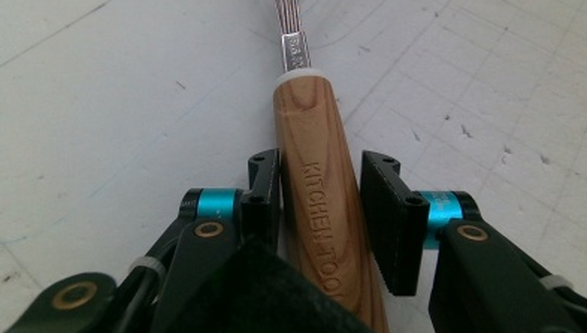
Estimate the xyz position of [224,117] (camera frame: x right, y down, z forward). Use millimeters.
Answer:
(-27, -19, 127)

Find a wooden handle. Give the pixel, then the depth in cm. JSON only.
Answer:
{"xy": [312, 133], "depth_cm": 8.8}

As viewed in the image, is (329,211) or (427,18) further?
(427,18)

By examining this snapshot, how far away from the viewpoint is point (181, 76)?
0.441ft

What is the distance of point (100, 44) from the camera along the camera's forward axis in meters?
0.140

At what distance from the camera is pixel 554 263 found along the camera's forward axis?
0.108 metres

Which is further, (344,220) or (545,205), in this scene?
(545,205)

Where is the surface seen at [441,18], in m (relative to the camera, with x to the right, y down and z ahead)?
(0.073, -0.073, 0.160)

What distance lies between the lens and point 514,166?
12.4cm

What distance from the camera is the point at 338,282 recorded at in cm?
7.4

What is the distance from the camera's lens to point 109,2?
0.153 m

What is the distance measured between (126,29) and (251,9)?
0.058 metres

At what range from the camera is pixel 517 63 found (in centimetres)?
14.9

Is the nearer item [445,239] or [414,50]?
[445,239]

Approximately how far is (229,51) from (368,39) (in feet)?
0.210

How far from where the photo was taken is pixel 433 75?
0.467 feet

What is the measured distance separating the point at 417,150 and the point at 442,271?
6.7 cm

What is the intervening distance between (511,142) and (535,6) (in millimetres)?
92
